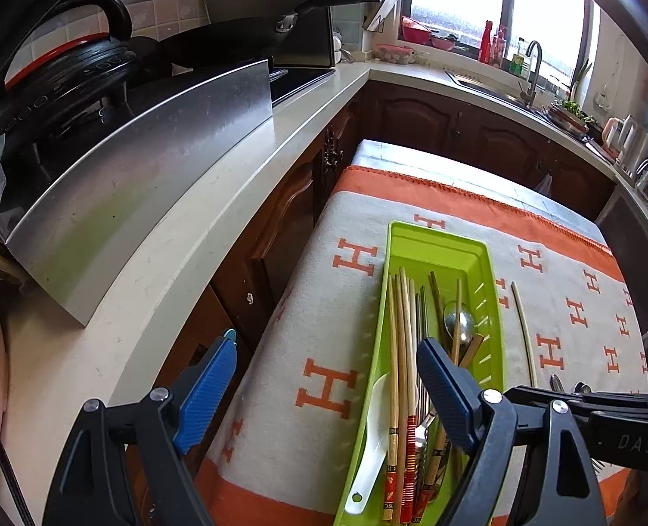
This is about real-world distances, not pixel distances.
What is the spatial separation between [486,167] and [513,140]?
153 mm

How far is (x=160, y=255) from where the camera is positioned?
170 millimetres

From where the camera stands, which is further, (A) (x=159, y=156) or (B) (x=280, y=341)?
(B) (x=280, y=341)

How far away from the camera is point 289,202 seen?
1.341 feet

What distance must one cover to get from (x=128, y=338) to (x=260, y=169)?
0.612ft

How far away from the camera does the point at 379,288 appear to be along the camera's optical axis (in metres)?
0.271

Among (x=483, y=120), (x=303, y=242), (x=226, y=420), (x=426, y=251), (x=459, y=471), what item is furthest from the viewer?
(x=483, y=120)

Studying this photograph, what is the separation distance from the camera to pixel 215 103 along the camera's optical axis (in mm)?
214

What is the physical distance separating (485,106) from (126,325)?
3.238 feet

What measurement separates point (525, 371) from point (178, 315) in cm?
33.3

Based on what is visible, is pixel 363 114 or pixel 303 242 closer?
pixel 303 242

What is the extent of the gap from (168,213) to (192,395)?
18.0 cm

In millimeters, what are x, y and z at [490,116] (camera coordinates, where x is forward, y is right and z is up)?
(651, 551, 490)

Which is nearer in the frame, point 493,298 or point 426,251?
point 493,298

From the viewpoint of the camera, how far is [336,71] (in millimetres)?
609

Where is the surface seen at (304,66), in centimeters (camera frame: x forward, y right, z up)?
(66.0, -6.1, 61.7)

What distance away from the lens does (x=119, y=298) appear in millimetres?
145

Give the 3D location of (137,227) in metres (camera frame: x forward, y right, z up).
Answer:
(0.170, -0.147, 0.029)

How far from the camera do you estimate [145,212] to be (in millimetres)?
175

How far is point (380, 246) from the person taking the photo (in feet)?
1.013

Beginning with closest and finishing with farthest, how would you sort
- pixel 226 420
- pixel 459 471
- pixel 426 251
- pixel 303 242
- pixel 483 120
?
pixel 459 471 → pixel 226 420 → pixel 426 251 → pixel 303 242 → pixel 483 120

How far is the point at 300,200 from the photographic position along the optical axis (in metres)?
0.456

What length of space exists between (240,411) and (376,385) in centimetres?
11.9
